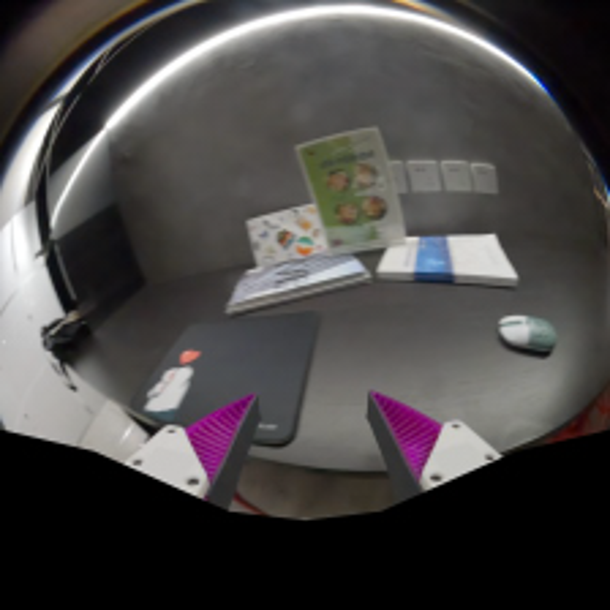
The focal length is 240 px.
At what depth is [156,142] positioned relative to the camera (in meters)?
0.60

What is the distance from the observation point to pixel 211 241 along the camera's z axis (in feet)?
2.53

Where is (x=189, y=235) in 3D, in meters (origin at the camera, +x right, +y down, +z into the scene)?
(-0.428, -0.253, 0.779)

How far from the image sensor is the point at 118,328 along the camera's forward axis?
0.60 metres

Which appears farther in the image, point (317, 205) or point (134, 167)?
point (134, 167)

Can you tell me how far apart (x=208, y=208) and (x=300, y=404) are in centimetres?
70.8

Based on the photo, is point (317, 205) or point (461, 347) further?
point (317, 205)

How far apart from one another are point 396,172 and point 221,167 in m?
0.52

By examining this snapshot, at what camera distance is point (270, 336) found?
38.1 centimetres

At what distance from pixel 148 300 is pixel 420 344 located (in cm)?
86.5

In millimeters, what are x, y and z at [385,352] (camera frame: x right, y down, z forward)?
(103, 62, 291)

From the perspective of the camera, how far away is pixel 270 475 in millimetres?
1043

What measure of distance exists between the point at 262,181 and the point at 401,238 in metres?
0.42

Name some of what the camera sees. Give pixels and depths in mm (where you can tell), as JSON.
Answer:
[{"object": "black monitor", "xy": [99, 260]}, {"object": "leaflet", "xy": [347, 186], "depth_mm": 524}, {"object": "dark table", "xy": [409, 341], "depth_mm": 296}, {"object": "open booklet", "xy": [295, 279], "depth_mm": 535}, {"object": "pale mouse", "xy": [526, 333]}, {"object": "dark grey mouse mat", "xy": [251, 363], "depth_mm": 331}]

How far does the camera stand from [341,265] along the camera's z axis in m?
0.55

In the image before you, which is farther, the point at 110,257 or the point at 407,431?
the point at 110,257

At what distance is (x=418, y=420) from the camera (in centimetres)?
10.4

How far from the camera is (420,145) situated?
471 millimetres
